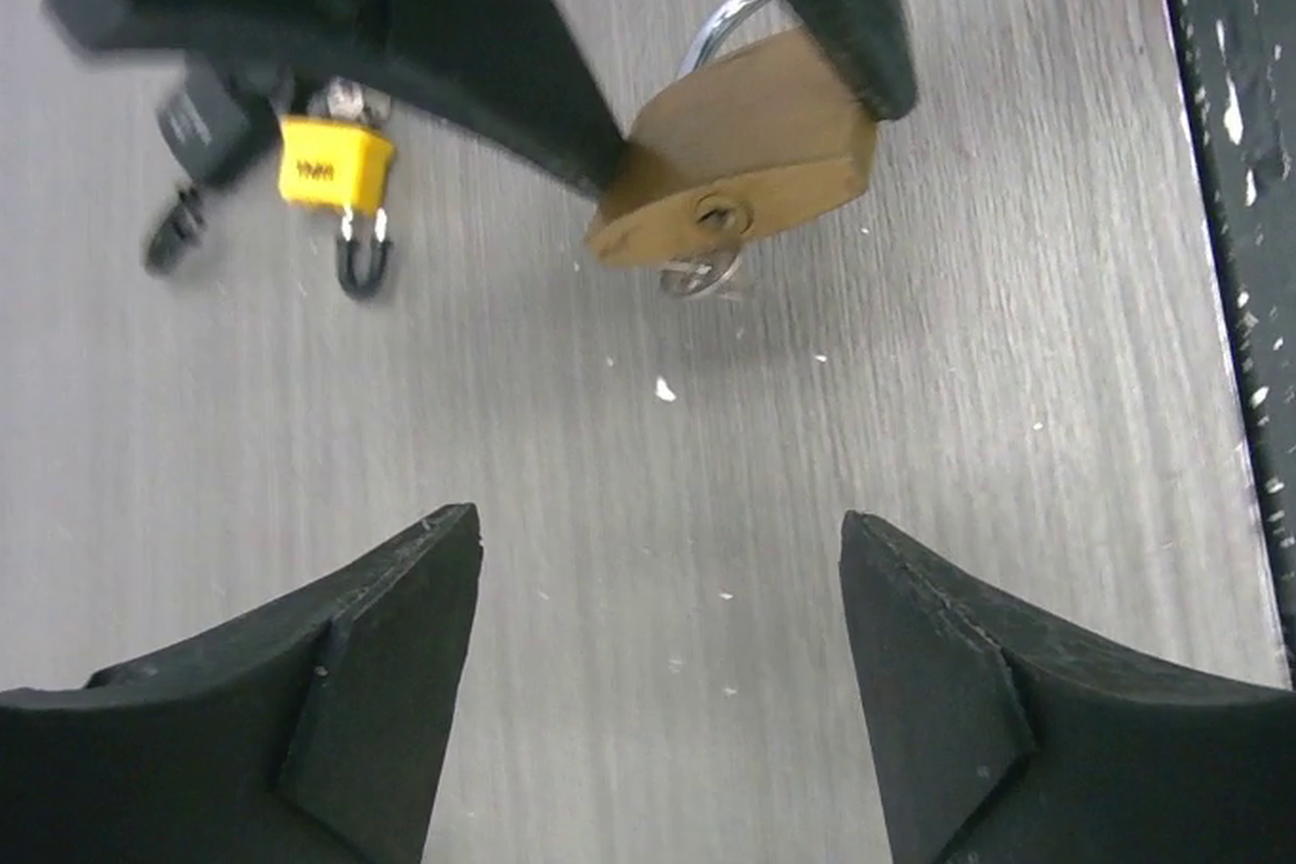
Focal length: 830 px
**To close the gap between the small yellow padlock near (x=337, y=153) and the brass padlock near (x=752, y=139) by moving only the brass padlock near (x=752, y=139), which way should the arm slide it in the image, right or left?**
Left

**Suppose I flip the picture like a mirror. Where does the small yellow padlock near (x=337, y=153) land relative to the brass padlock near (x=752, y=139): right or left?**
Right

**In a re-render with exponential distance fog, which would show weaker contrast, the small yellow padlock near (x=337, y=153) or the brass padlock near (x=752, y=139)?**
The small yellow padlock

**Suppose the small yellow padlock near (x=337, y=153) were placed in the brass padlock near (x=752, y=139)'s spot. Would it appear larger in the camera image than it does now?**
Yes

